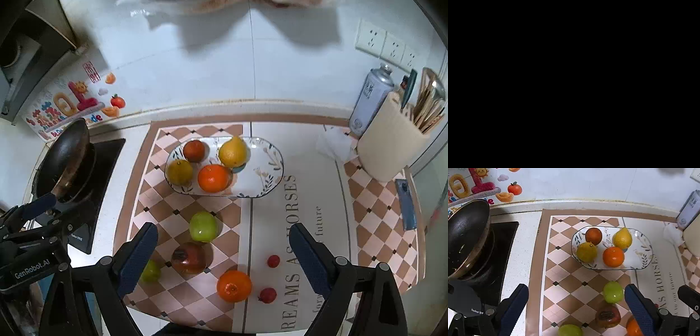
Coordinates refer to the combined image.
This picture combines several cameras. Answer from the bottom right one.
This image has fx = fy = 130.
For the yellow fruit at (587,252), the width is 6 centimetres.
Relative to the camera, the white patterned plate at (642,250) sits at a depth of 42 centimetres.
The dark red persimmon at (607,316) is at a depth of 27 centimetres.
Measured point to point, the yellow fruit at (587,252) and the white patterned plate at (642,250) are 21 centimetres apart.
